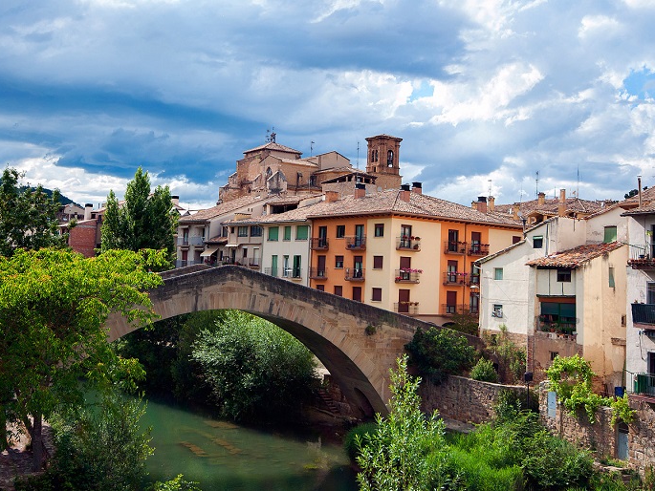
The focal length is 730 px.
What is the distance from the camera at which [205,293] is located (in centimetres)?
2585

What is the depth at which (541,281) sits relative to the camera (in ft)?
92.6

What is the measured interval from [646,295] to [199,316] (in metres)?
22.1

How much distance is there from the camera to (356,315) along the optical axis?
29345 mm

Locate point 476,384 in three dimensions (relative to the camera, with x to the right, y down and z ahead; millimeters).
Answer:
(5713, 5329, 27918)

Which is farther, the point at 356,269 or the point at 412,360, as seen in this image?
the point at 356,269

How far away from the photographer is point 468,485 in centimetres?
2083

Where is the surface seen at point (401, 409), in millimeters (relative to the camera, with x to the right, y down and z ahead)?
(1579, 3518, 15615)

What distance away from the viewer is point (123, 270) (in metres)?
19.0

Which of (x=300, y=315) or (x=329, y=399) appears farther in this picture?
(x=329, y=399)

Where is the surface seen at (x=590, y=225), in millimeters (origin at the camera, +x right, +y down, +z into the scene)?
(10744, -801, 29840)

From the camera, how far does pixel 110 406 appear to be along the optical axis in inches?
728

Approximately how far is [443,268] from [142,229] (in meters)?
16.5

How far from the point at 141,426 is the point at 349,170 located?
3708 centimetres

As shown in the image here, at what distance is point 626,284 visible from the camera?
85.1ft

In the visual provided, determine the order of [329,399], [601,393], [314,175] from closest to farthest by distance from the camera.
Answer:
[601,393] → [329,399] → [314,175]

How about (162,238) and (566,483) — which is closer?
(566,483)

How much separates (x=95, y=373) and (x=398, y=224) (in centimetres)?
2279

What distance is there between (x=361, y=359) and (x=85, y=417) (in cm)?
1243

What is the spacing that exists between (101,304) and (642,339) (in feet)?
52.5

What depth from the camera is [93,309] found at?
17555mm

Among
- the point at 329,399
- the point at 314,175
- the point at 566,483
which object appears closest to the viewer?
the point at 566,483

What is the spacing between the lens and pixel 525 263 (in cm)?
3065
